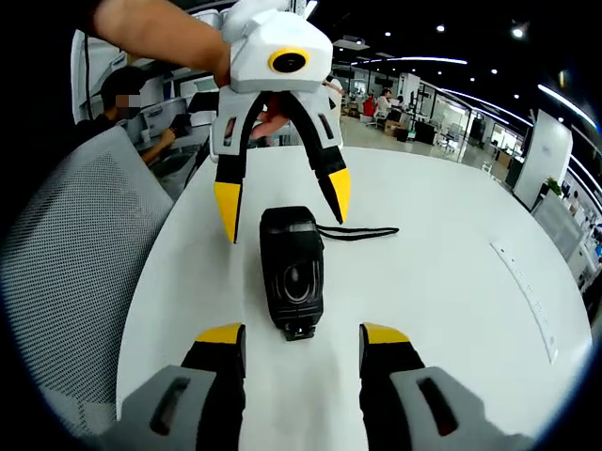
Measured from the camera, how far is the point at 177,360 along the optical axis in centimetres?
12.4

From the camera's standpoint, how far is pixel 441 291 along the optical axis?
189 mm

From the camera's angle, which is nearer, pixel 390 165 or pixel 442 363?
pixel 442 363

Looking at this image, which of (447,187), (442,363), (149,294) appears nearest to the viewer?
(442,363)

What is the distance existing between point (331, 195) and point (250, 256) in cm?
12.0

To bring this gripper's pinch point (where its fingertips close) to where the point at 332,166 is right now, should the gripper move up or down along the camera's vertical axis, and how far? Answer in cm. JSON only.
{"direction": "up", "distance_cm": 11.5}

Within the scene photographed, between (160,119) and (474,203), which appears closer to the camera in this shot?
(474,203)

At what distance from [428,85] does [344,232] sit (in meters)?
6.463

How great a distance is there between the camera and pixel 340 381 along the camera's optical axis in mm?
126

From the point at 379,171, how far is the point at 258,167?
0.277 m

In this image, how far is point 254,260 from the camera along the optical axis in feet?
0.720

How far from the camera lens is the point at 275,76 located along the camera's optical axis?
0.115 m

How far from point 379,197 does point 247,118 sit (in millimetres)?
268

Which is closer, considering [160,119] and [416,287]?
[416,287]

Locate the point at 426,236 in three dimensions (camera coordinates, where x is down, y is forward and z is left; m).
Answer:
(0.006, 0.264, -0.188)

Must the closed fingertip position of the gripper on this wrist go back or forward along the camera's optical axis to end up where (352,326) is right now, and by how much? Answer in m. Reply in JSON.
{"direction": "forward", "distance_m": 0.039}

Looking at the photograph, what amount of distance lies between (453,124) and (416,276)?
607.1 centimetres

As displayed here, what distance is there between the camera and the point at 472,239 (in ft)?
0.864

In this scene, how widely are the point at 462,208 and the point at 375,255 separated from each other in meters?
0.302

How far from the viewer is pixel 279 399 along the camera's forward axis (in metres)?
0.113

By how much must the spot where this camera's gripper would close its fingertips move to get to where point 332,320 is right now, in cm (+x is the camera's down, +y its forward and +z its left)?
(1.9, 4.4, -2.2)

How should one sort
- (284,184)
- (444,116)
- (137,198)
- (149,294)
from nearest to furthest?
1. (149,294)
2. (137,198)
3. (284,184)
4. (444,116)

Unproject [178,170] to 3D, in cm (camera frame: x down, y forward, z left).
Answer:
(-40.7, 107.2, 82.0)

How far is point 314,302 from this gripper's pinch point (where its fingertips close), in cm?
2.0

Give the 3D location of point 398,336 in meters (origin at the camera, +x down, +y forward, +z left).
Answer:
(0.052, 0.081, -0.047)

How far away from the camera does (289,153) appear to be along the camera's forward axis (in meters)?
0.480

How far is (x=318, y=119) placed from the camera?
0.480 feet
